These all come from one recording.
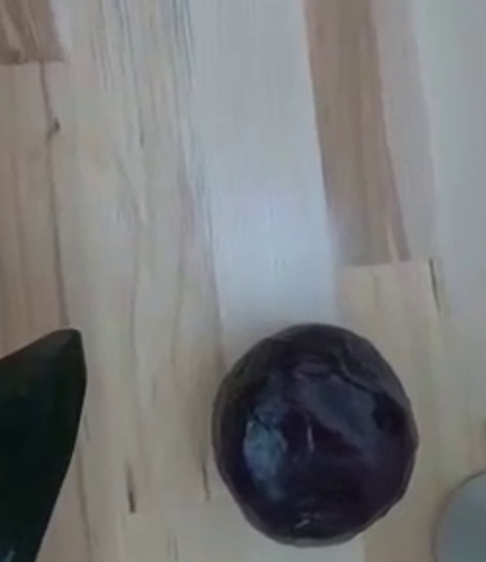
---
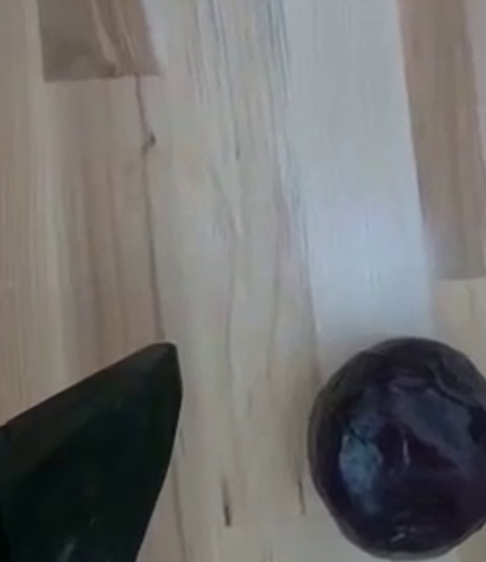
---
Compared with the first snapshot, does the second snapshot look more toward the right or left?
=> Left
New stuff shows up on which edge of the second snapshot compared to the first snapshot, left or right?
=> Left
